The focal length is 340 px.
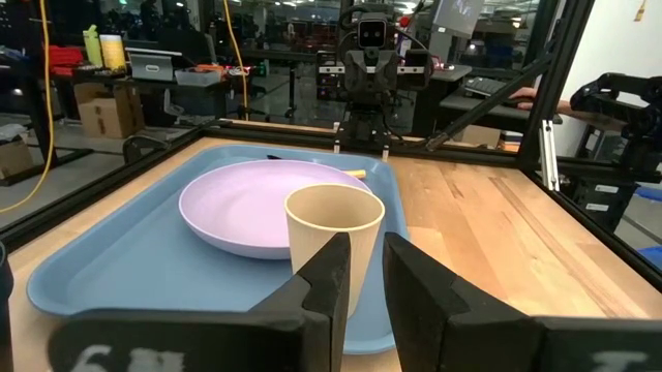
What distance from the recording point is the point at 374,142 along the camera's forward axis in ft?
2.52

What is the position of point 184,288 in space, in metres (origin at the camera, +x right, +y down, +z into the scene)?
(-0.150, 0.100, 0.334)

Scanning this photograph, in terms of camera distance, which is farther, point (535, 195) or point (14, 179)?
point (14, 179)

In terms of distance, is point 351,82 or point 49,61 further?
point 49,61

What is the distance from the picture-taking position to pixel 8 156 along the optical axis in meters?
2.98

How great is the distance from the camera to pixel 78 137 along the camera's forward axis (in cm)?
416.0

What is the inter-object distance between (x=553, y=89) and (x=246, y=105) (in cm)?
255.6

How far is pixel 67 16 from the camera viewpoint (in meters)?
2.80

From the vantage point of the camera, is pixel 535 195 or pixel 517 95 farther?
pixel 517 95

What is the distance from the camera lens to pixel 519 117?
81.9 cm

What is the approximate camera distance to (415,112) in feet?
4.11

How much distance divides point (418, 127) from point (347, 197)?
1035mm

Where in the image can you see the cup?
(333, 233)

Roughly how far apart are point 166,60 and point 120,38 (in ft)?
2.12

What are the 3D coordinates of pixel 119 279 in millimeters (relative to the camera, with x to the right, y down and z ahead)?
(-219, 92, 339)

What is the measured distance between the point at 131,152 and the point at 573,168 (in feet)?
3.20

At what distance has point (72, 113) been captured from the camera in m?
4.74

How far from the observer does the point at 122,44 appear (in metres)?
2.51
